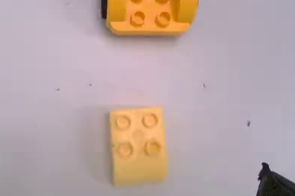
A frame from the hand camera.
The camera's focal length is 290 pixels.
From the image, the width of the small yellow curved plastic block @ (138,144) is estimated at 3 centimetres.
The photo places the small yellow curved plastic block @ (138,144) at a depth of 17 centimetres.
